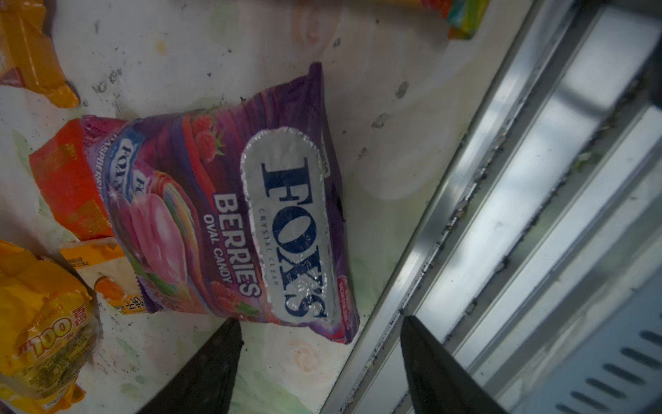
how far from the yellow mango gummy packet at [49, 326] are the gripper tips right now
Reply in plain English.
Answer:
I'd put it at 0.263 metres.
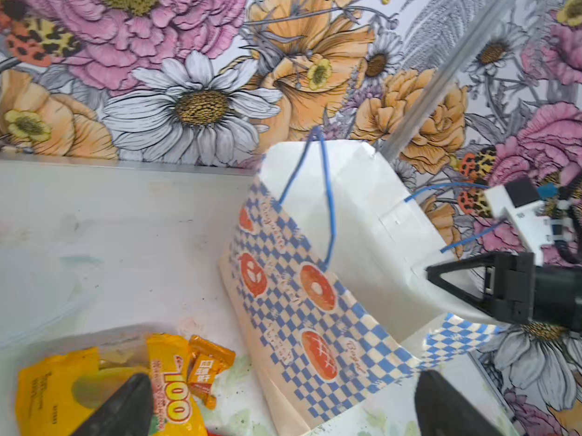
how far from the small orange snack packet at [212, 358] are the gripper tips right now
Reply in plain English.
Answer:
I'd put it at 0.383 metres.
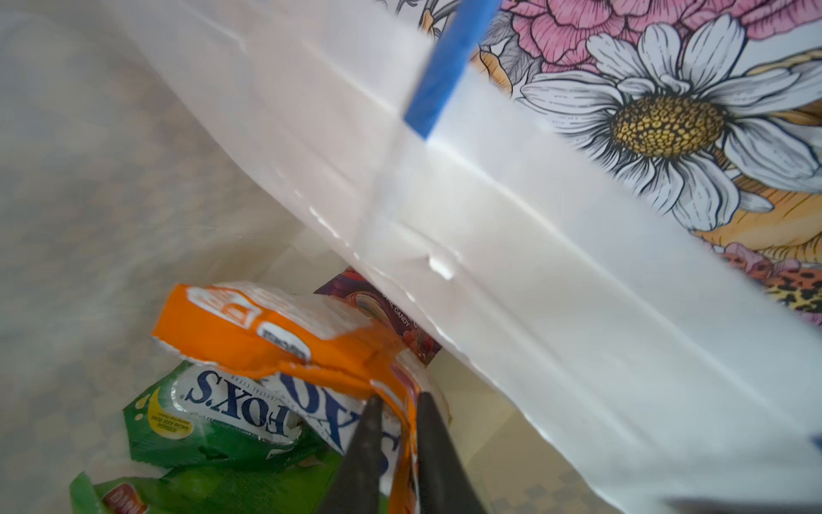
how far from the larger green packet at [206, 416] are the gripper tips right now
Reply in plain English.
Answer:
I'd put it at 0.168 metres.
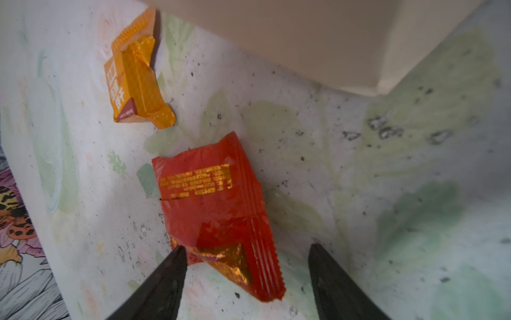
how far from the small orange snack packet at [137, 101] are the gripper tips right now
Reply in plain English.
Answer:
I'd put it at 0.117 metres.
